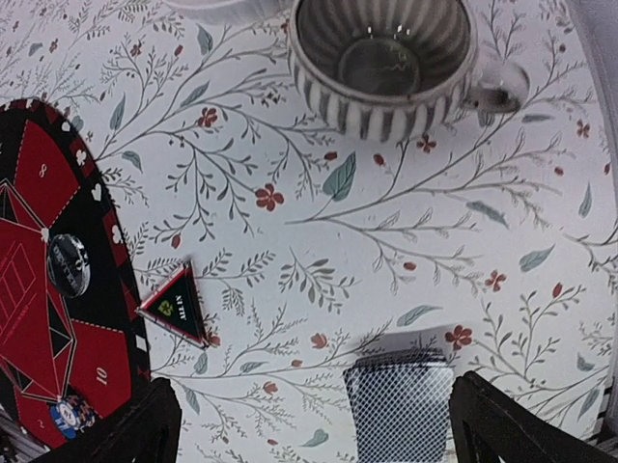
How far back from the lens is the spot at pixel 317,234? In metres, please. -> 0.214 m
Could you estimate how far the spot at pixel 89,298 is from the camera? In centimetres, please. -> 25.0 cm
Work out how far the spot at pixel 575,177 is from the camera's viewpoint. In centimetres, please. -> 18.1 cm
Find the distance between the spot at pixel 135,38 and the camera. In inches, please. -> 8.9 in
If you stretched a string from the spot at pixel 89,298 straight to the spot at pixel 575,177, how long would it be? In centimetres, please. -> 41.1 cm
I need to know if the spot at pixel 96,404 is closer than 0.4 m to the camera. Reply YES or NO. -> YES
